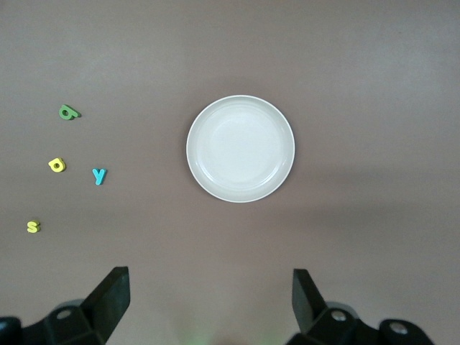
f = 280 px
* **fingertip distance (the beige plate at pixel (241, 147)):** 38.2cm.
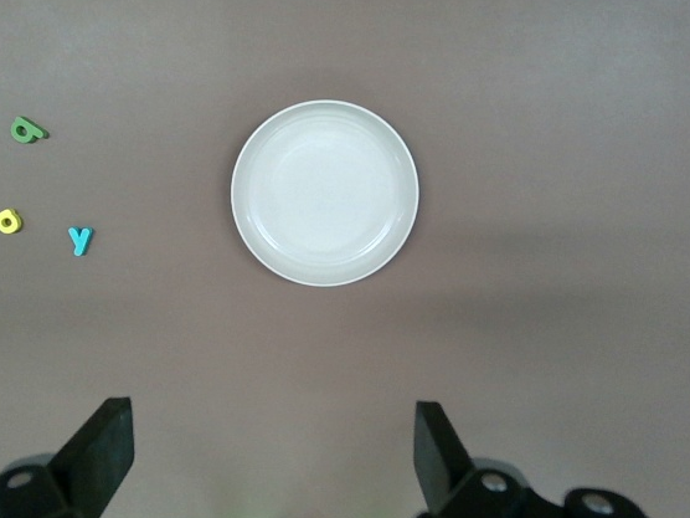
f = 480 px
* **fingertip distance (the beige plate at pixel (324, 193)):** 38.0cm.
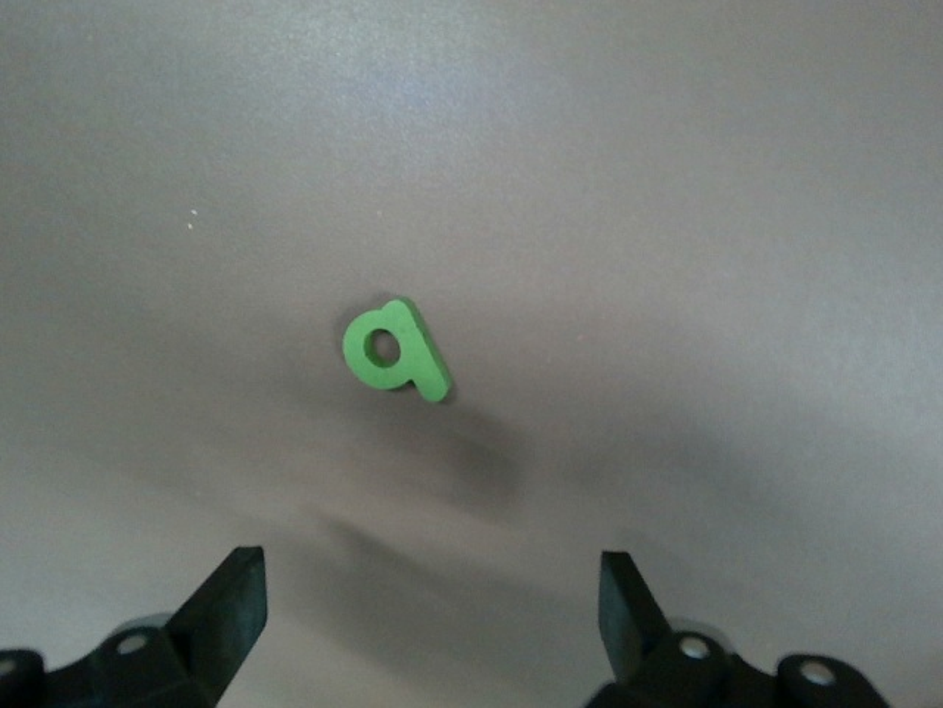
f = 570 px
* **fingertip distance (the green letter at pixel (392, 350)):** 6.4cm.
